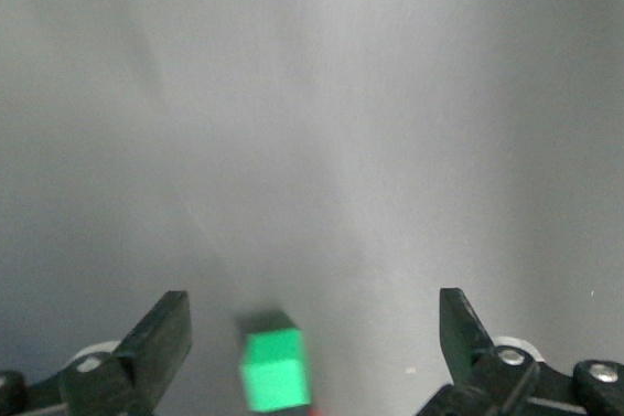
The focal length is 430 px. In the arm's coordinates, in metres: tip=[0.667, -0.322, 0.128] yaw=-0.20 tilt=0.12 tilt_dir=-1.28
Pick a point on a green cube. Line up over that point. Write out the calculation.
Green cube: at (276, 370)
Going straight down, the gripper lands at: (316, 210)
Offset right in the image ≈ -0.031 m
Offset up in the image ≈ -0.104 m
Image right, in the arm's axes = (cos(yaw), sin(yaw)) = (cos(-0.20), sin(-0.20)) = (0.980, -0.199)
Image up, in the arm's axes = (-sin(yaw), cos(yaw)) = (0.199, 0.980)
Move = offset right × image right + offset up × image up = -0.031 × (0.980, -0.199) + (-0.104) × (0.199, 0.980) = (-0.051, -0.096) m
Goal = tip + move = (0.667, -0.322) + (-0.051, -0.096) = (0.616, -0.418) m
Length of the move = √((-0.051)² + (-0.096)²) = 0.109 m
Lined up before moving (within 0.02 m)? 0.109 ≥ 0.02, so no
